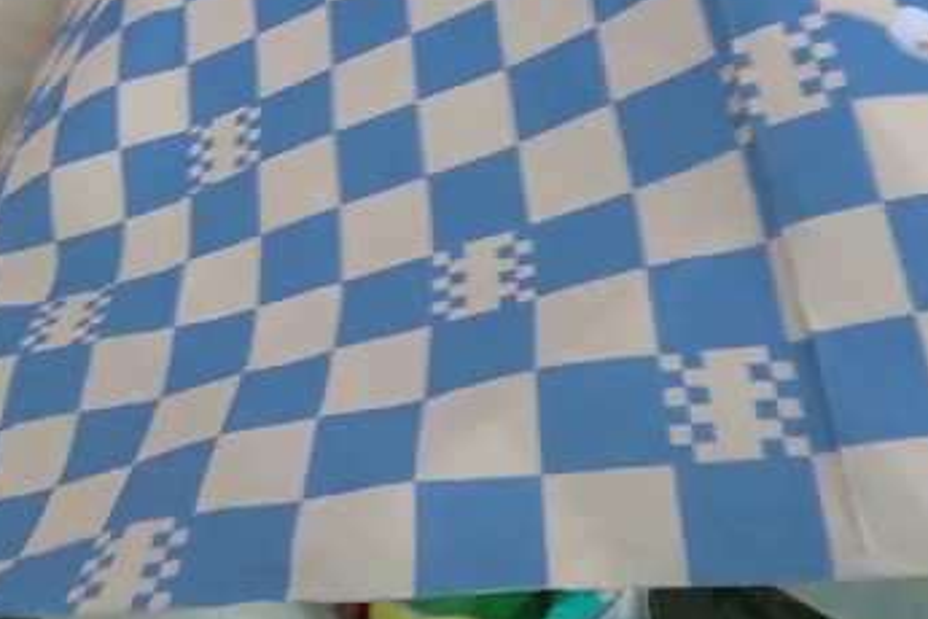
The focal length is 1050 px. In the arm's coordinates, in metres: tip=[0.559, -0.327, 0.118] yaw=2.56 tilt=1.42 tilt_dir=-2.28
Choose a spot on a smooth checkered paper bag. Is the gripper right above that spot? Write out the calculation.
Smooth checkered paper bag: pixel (531, 187)
Spot straight below the gripper: (345, 567)
Offset right in the picture ~ -0.013 m (measured parallel to the ground, though from here the point appears right of the landing spot)
Offset up in the picture ~ 0.030 m
Picture right, in the arm's axes = (cos(yaw), sin(yaw)) = (cos(2.56), sin(2.56)) = (-0.836, 0.549)
Picture up, in the arm's axes = (-sin(yaw), cos(yaw)) = (-0.549, -0.836)
Move = offset right * picture right + offset up * picture up = -0.013 * (-0.836, 0.549) + 0.030 * (-0.549, -0.836) = (-0.006, -0.032) m
New position = tip + move = (0.559, -0.327) + (-0.006, -0.032) = (0.553, -0.359) m
Length of the move = sqrt((-0.006)**2 + (-0.032)**2) = 0.033 m
Lined up (within 0.02 m)? 0.033 >= 0.02, so no
